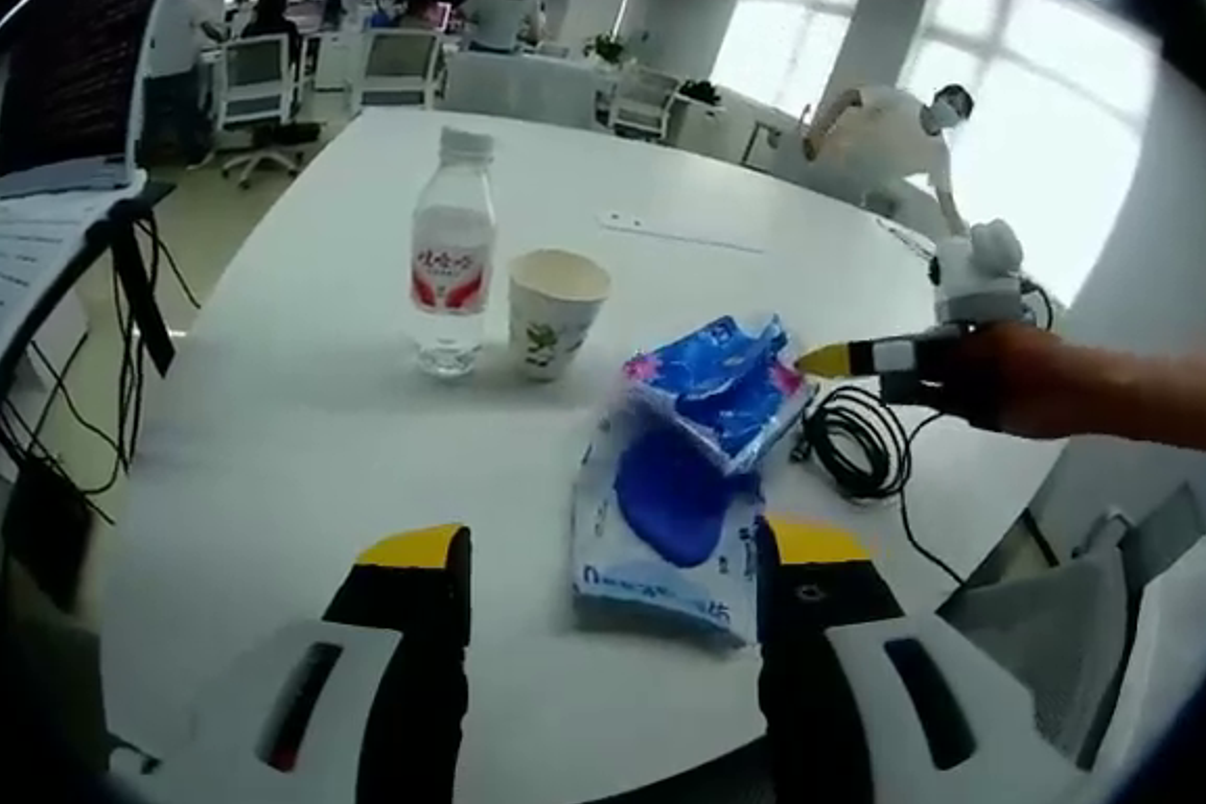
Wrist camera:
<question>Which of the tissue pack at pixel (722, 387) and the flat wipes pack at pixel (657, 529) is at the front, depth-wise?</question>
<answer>The flat wipes pack is nearer.</answer>
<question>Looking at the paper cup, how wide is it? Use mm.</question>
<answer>Best guess: 62 mm.</answer>
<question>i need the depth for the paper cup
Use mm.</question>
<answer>288 mm from the camera.</answer>
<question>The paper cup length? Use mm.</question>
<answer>94 mm end to end.</answer>
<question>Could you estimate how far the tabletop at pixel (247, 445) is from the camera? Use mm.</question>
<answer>It's 203 mm away.</answer>
